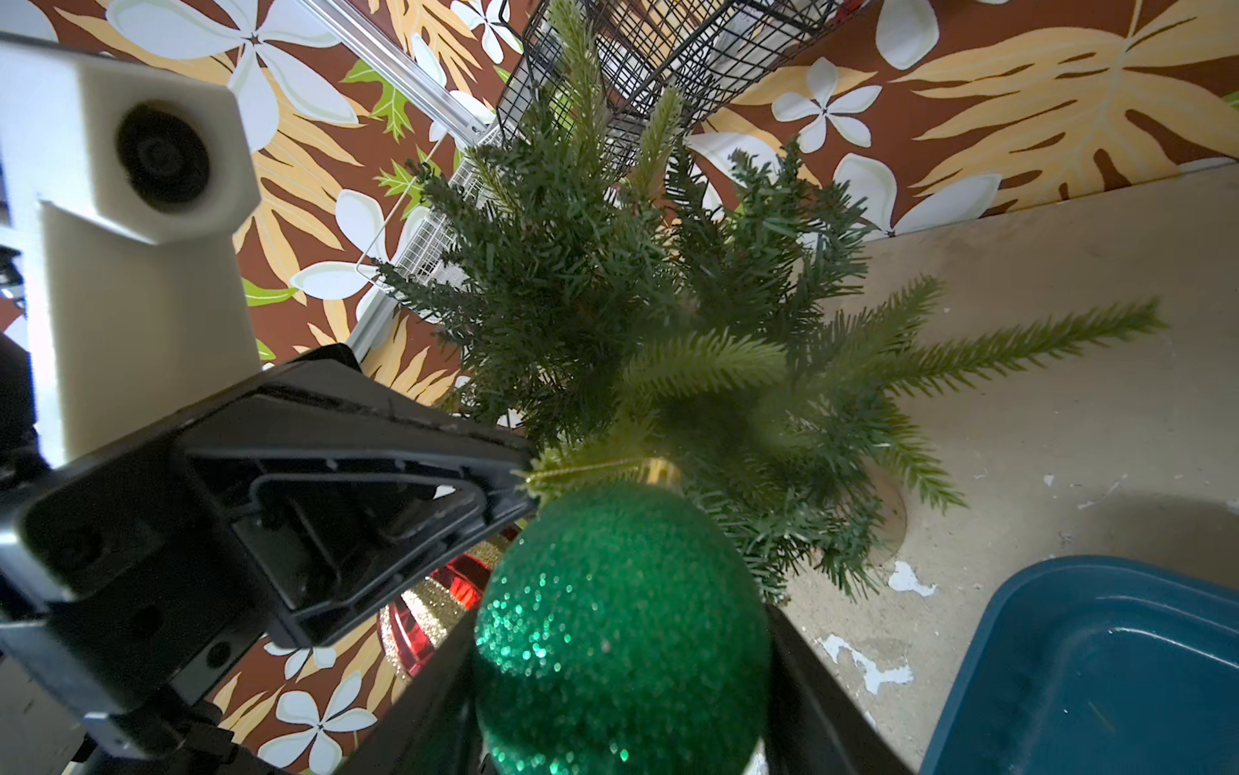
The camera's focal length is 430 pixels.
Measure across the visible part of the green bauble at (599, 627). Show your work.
True span ≈ 5.1 cm
Edges: (475, 627), (768, 627)
Span in pixels = 768 − 475 = 293 px
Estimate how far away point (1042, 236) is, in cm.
36.5
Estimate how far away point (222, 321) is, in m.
0.12
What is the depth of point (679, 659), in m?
0.07
